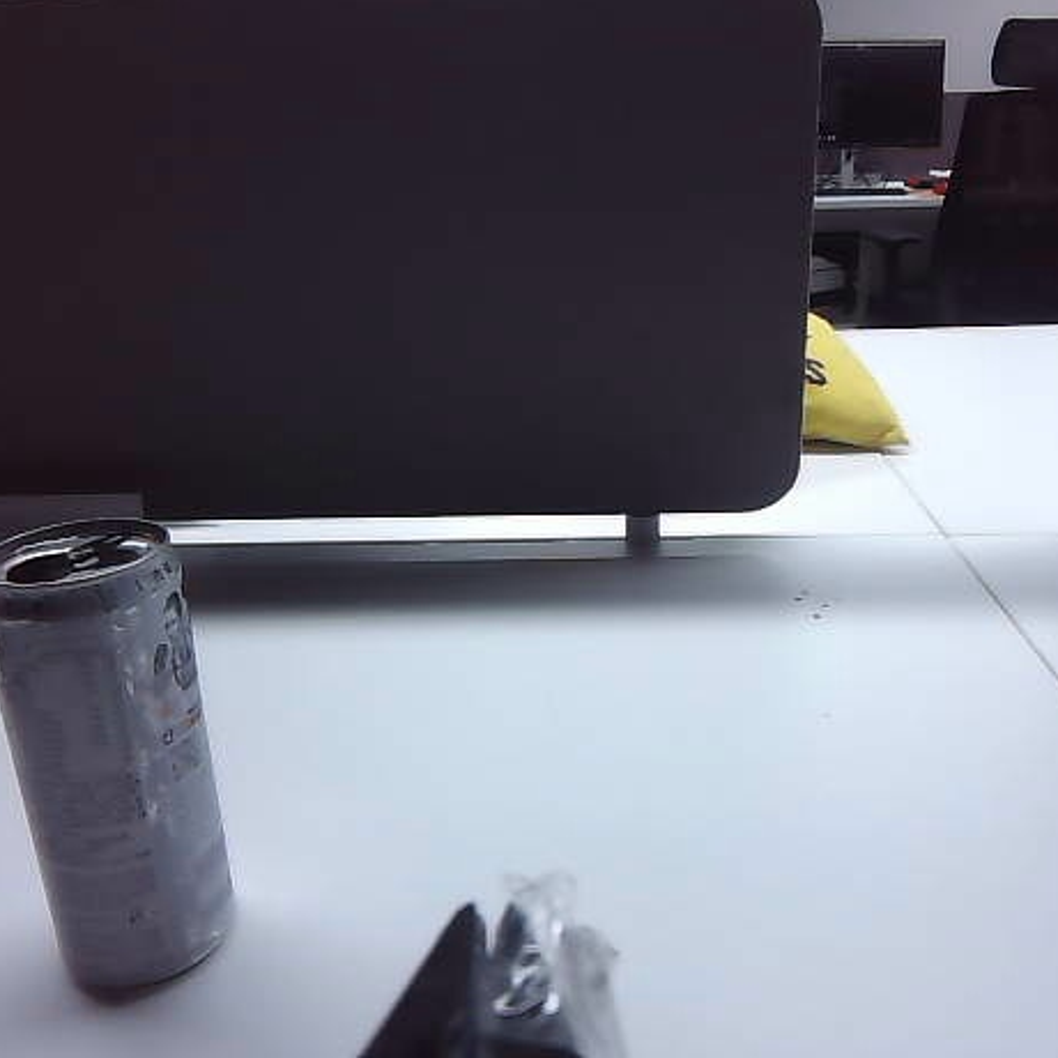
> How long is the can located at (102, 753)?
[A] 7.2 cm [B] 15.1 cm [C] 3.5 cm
B
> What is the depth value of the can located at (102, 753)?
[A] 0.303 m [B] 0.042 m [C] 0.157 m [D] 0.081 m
A
